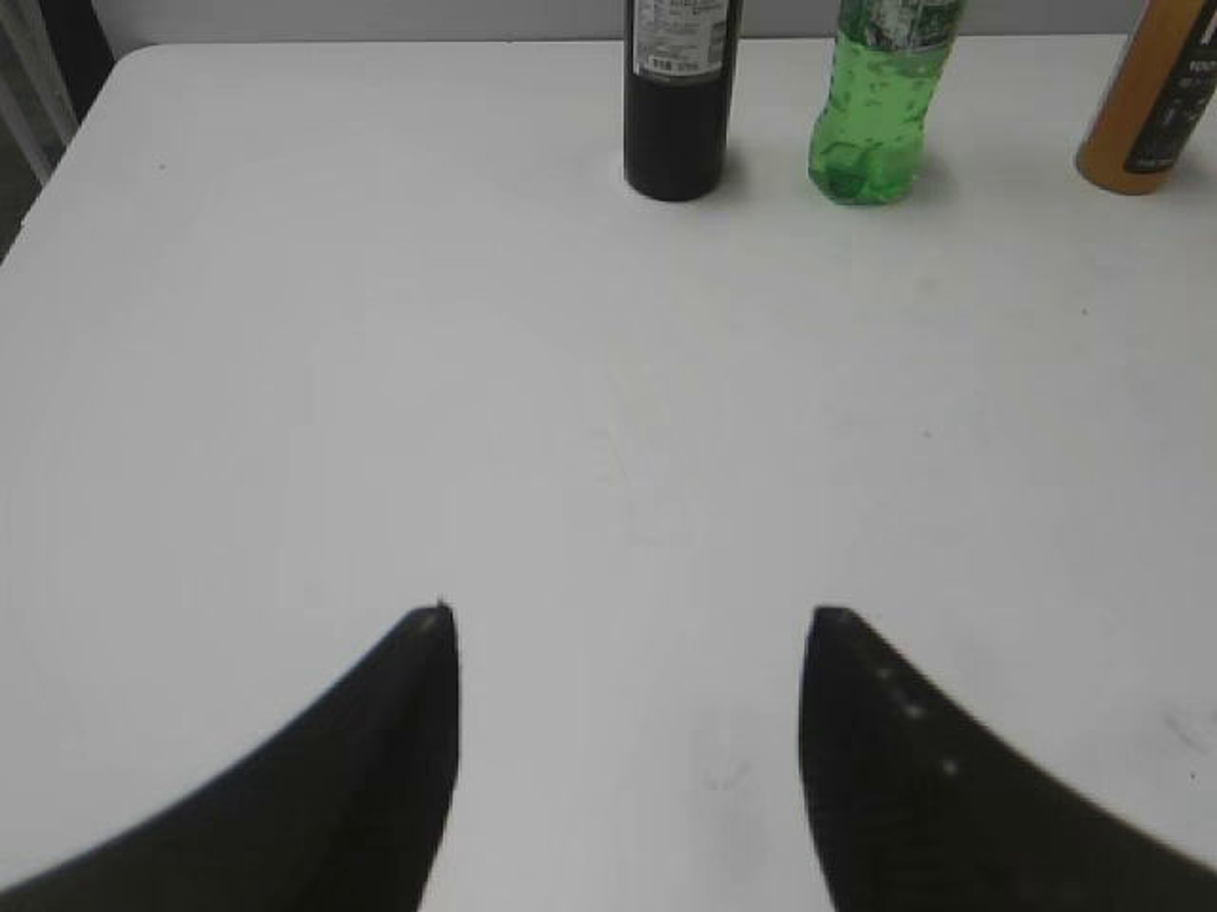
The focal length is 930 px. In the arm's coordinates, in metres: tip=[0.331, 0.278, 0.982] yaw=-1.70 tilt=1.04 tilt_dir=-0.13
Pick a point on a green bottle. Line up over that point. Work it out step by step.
Green bottle: at (879, 105)
Going straight down, the gripper lands: below the image
Gap right in the image ~ 0.136 m
Gap up in the image ~ 0.386 m
Image right, in the arm's axes = (cos(yaw), sin(yaw)) = (cos(-1.70), sin(-1.70)) = (-0.129, -0.992)
Image up, in the arm's axes = (-sin(yaw), cos(yaw)) = (0.992, -0.129)
Move = gap right * image right + gap up * image up = 0.136 * (-0.129, -0.992) + 0.386 * (0.992, -0.129) = (0.365, -0.185) m
Target = tip + move = (0.331, 0.278) + (0.365, -0.185) = (0.696, 0.093) m
Distance to move = sqrt(0.365**2 + (-0.185)**2) = 0.409 m
Lined up before moving (within 0.02 m)? 0.409 >= 0.02, so no
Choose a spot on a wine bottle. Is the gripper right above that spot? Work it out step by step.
Wine bottle: at (677, 94)
Going straight down, the gripper lands: below the image
Gap right in the image ~ 0.031 m
Gap up in the image ~ 0.386 m
Image right, in the arm's axes = (cos(yaw), sin(yaw)) = (cos(-1.70), sin(-1.70)) = (-0.129, -0.992)
Image up, in the arm's axes = (-sin(yaw), cos(yaw)) = (0.992, -0.129)
Move = gap right * image right + gap up * image up = 0.031 * (-0.129, -0.992) + 0.386 * (0.992, -0.129) = (0.379, -0.081) m
Target = tip + move = (0.331, 0.278) + (0.379, -0.081) = (0.710, 0.197) m
Distance to move = sqrt(0.379**2 + (-0.081)**2) = 0.388 m
Lined up (within 0.02 m)? 0.388 >= 0.02, so no
